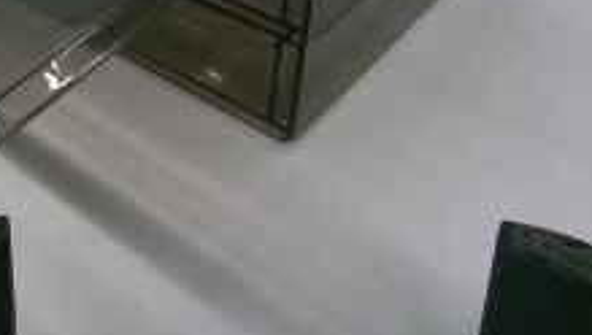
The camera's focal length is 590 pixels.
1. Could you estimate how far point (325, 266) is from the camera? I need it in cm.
15.0 centimetres.
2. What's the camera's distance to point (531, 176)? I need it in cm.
17.8 centimetres.
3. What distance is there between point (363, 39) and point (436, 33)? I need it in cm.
4.3 centimetres.
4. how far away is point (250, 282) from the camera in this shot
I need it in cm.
14.4 centimetres.
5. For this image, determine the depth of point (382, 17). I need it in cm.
19.0 centimetres.
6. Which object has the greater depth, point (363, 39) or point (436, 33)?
Point (436, 33).
